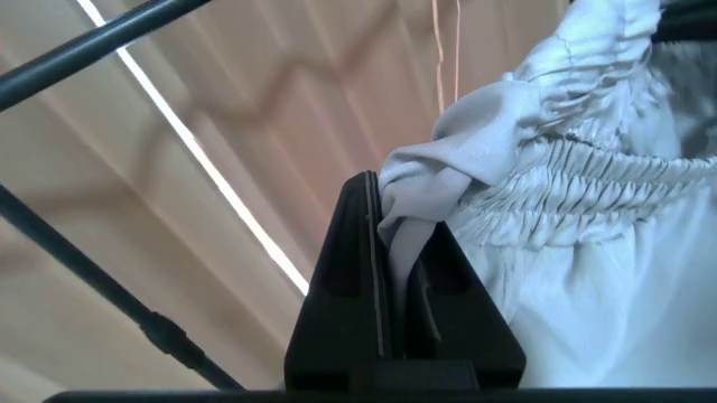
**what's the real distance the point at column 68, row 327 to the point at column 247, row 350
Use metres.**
They're about 0.324m apart.

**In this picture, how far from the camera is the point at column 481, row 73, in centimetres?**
Around 74.0cm.

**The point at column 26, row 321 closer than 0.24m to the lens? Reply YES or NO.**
NO

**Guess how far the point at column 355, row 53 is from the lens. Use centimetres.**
Depth: 62.2cm.

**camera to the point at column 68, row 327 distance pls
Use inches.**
Somewhere near 23.3in.

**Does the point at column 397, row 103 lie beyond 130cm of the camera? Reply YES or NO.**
NO

